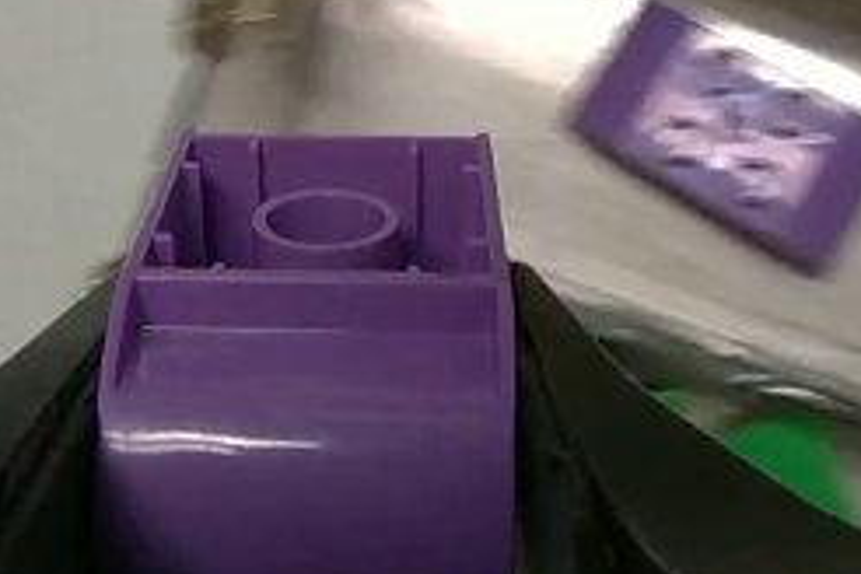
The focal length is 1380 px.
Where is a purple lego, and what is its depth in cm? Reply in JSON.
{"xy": [306, 362], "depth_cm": 10.7}
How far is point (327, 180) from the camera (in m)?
0.146
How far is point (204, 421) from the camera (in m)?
0.103
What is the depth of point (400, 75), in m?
0.305
